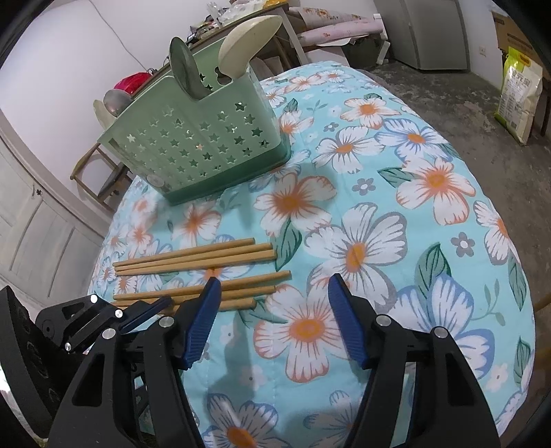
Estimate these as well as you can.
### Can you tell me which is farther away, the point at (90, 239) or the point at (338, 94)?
the point at (90, 239)

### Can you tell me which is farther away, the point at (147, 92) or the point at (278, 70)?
the point at (278, 70)

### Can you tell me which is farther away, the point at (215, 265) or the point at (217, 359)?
the point at (215, 265)

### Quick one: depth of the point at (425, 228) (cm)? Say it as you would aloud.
eleven centimetres

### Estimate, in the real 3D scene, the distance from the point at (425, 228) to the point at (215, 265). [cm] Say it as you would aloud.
sixteen centimetres

